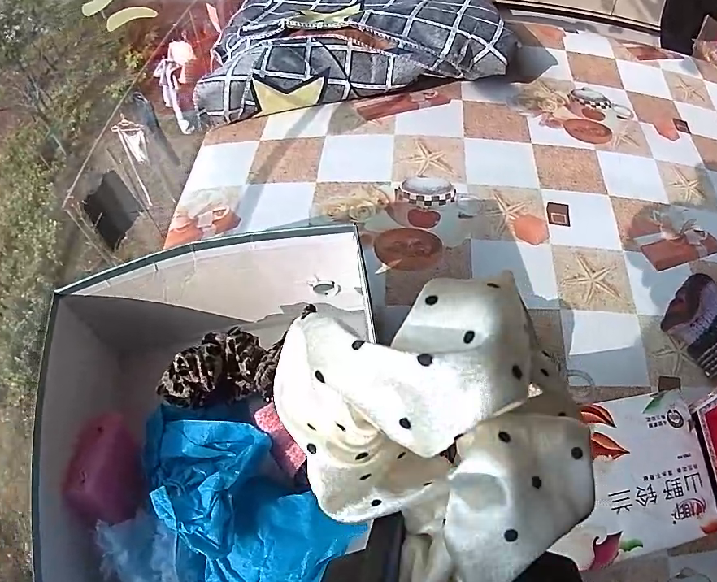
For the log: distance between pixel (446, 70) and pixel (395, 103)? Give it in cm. 6.4 centimetres
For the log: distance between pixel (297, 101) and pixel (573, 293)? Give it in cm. 32.8 centimetres
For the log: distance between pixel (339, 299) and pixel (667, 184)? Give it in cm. 34.6 centimetres
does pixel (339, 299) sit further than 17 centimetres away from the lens Yes
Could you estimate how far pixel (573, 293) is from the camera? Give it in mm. 365 millimetres
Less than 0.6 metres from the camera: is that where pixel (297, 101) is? Yes
